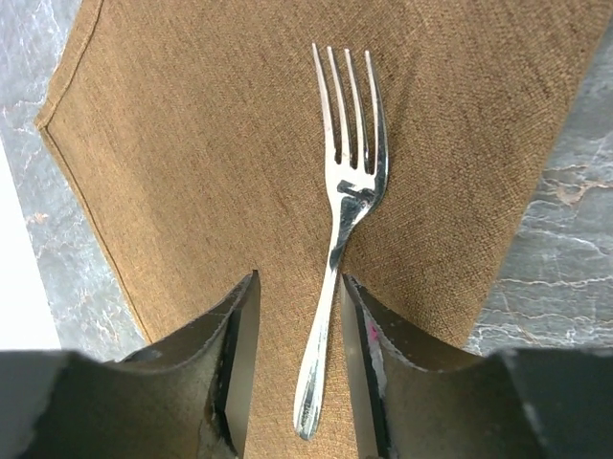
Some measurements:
Prompt: Please report the distance between the fingertips and the fork.
Response: 4.5 cm.

Prompt: Distance from the jaw tips to the brown napkin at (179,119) along the approach axis?
Response: 9.2 cm.

Prompt: From the jaws, how far left or right is the brown napkin?
Response: Left by 6.3 cm.

